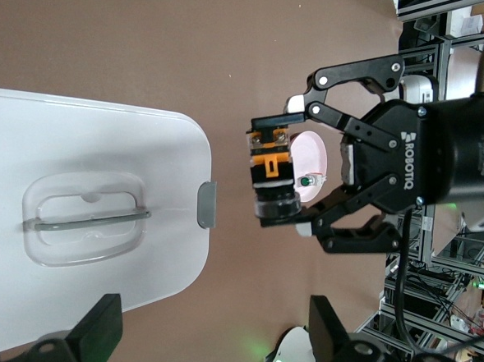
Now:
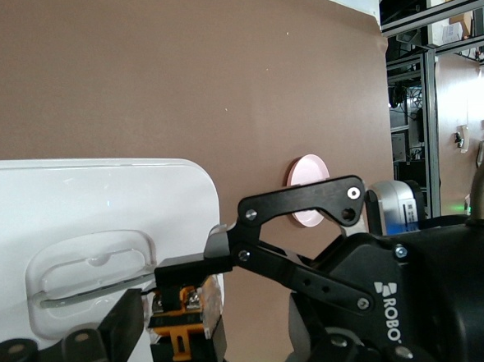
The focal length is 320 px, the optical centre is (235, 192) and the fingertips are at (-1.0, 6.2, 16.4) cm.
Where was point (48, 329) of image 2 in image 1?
[40, 253]
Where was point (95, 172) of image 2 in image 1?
[95, 113]
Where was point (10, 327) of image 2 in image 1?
[6, 246]
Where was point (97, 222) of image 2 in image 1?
[93, 161]
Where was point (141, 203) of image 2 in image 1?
[137, 150]
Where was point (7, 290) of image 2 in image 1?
[5, 212]
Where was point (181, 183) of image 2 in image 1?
[177, 136]
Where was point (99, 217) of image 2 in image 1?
[96, 156]
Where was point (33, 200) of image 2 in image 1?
[34, 131]
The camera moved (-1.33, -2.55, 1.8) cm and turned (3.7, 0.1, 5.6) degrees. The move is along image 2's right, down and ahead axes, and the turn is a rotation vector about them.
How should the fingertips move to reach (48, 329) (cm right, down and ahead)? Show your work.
Same point in image 1: (40, 253)
Lens distortion: small
Corrected for the turn = (40, 253) rotated by (-3.7, -0.1, -5.6) degrees = (44, 294)
Disparity in y = 294 - 329 = -35 px
Pixels from centre = 294 - 192 = 102 px
Depth = (focal length * move down - pixels from centre * move ahead) / disparity = (320 * (-2.55) - 102 * 1.8) / (-35) = (-816 - 183.6) / (-35) = -999.6 / (-35) = 28.6 cm
Right of the camera ~ -17.0 cm
Down from the camera ~ 12.5 cm
From the fingertips = (right, down, depth) - fingertips = (-17.0, 12.5, 28.6) - (-1.0, 6.2, 16.4) = (-16.0, 6.3, 12.2) cm
Between the fingers? no
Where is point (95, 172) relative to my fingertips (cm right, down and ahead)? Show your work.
Same point in image 1: (95, 113)
Lens distortion: small
Corrected for the turn = (95, 113) rotated by (-3.7, -0.1, -5.6) degrees = (90, 148)
Disparity in y = 148 - 172 = -24 px
Pixels from centre = 148 - 192 = -44 px
Depth = (focal length * move down - pixels from centre * move ahead) / disparity = (320 * (-2.55) - (-44) * 1.8) / (-24) = (-816 - (-79.2)) / (-24) = -736.8 / (-24) = 30.7 cm
Right of the camera = (x - centre x) * depth / focal length = (95 - 235) * 30.7 / 320 = -13.4 cm
Down from the camera = (y - centre y) * depth / focal length = (172 - 192) * 30.7 / 320 = -1.9 cm
From the fingertips = (right, down, depth) - fingertips = (-13.4, -1.9, 30.7) - (-1.0, 6.2, 16.4) = (-12.4, -8.1, 14.3) cm
Between the fingers? no
